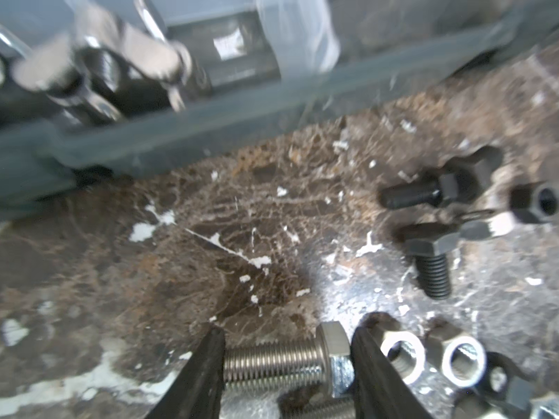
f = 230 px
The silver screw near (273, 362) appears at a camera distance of 93 mm.
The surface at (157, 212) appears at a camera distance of 112 mm.
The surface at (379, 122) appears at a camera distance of 128 mm.
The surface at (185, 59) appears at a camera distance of 93 mm.
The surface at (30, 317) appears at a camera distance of 104 mm.
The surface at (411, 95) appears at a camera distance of 130 mm.
